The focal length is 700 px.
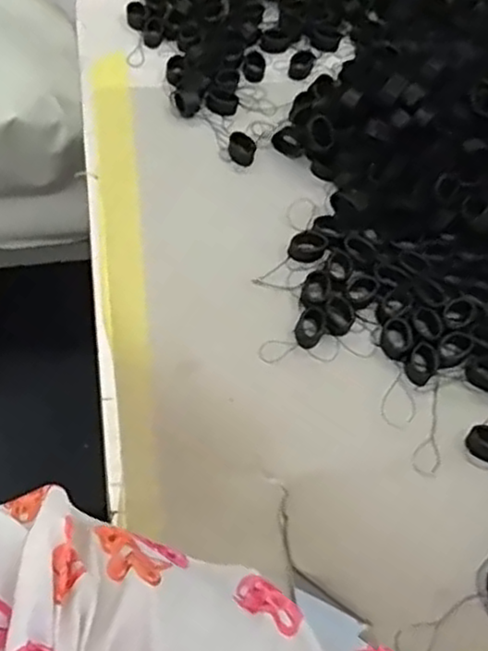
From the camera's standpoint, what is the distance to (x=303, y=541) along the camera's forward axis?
1.037 feet

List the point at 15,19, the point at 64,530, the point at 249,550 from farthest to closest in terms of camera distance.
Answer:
the point at 15,19
the point at 249,550
the point at 64,530

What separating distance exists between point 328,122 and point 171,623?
30.2 centimetres

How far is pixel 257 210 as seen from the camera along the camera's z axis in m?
0.42

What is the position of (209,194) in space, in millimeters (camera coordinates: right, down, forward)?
(-22, -78, 426)

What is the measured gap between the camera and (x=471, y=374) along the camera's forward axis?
0.38 metres

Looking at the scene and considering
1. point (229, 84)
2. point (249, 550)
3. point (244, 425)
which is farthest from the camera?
point (229, 84)

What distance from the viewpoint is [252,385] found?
0.36m

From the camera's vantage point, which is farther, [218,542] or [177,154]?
[177,154]

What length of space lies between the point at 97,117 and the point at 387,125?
17.6cm

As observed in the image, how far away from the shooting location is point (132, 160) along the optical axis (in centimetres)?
43.1

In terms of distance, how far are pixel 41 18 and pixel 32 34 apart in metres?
0.02

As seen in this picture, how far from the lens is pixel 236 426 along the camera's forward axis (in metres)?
0.34

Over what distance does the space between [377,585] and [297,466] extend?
61mm

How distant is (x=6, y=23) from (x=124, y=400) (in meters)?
0.43

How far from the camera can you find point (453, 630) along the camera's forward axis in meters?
0.31

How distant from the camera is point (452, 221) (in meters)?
0.41

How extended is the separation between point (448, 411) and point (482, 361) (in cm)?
3.4

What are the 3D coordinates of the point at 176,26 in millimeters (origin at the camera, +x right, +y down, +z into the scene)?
(-49, -208, 496)

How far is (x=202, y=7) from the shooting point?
0.51m

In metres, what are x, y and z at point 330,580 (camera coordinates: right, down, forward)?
(0.036, 0.110, 0.309)

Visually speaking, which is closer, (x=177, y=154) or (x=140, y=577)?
(x=140, y=577)
